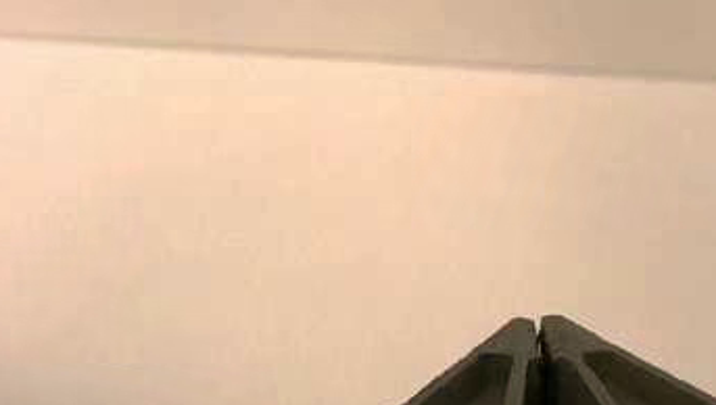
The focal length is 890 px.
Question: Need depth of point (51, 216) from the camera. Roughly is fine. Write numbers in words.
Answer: Sixty-three centimetres

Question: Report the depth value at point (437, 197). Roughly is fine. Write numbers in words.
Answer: Fifty-nine centimetres

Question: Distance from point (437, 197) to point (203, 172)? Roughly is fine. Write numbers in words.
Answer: Seventeen centimetres

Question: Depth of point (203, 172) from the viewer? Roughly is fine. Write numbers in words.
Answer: Sixty-four centimetres

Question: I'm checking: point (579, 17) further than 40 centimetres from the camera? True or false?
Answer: True

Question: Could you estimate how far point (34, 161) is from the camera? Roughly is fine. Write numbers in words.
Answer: Sixty-seven centimetres

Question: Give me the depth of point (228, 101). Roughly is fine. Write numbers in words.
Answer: Sixty-nine centimetres

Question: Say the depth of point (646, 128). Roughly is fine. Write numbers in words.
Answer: Sixty centimetres

